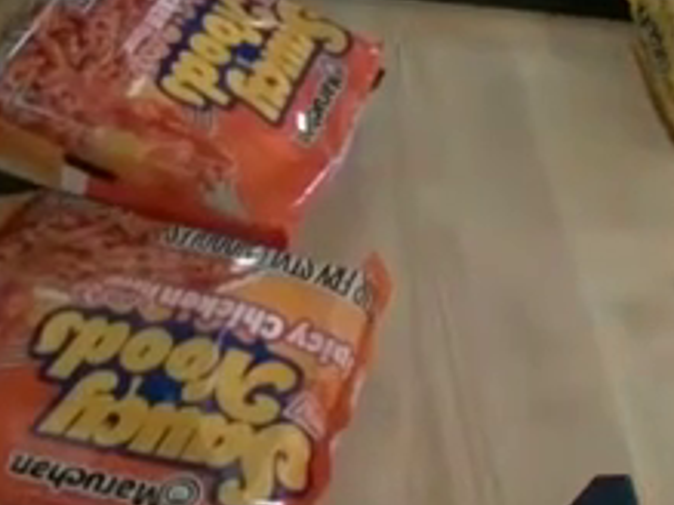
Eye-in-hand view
Prompt: Which of the spot at (272, 309) or the spot at (300, 177) is the shorter distance from the camera?
(A) the spot at (300, 177)
(B) the spot at (272, 309)
Response: (B)

Prompt: What distance separates the spot at (84, 232) from the camera?
(A) 18.2 centimetres
(B) 33.6 centimetres
(C) 9.9 centimetres
(D) 62.0 centimetres
Response: (B)

Prompt: please estimate depth for the spot at (303, 93)
(A) 38.9 centimetres
(B) 61.7 centimetres
Response: (A)

Prompt: Guess how far the spot at (493, 318) is from the lens.
(A) 37.3 centimetres
(B) 16.3 centimetres
(C) 10.8 centimetres
(D) 24.6 centimetres
Response: (A)

Prompt: Say the depth of the spot at (38, 112).
(A) 55.7 centimetres
(B) 90.1 centimetres
(C) 145.9 centimetres
(D) 34.4 centimetres
Response: (D)

Prompt: how far the spot at (300, 177) from the spot at (493, 318)
(A) 13.9 centimetres
(B) 8.6 centimetres
Response: (B)

Prompt: What's the straight distance from the spot at (84, 232) over to the spot at (272, 309)?
(A) 6.5 centimetres
(B) 3.6 centimetres
Response: (A)

